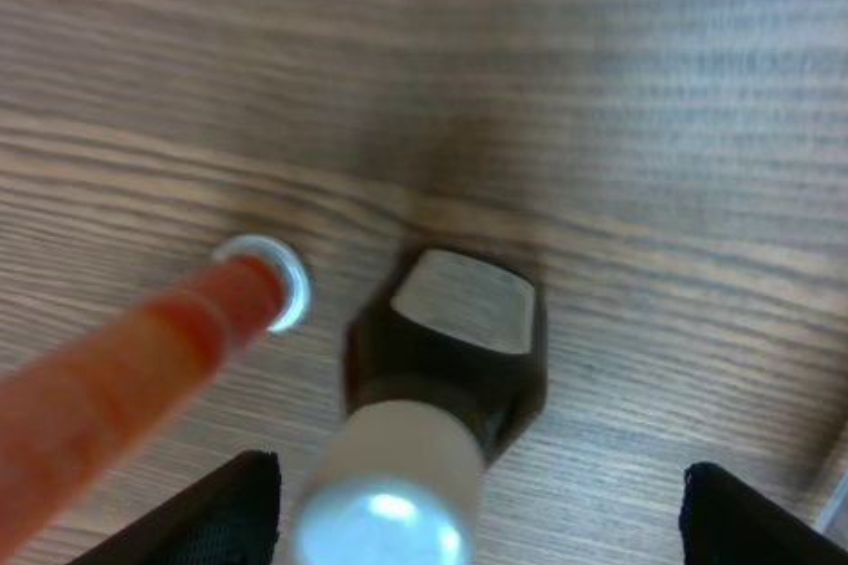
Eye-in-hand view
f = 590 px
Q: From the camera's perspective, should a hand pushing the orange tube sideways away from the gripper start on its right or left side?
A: right
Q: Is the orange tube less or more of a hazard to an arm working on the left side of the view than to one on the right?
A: more
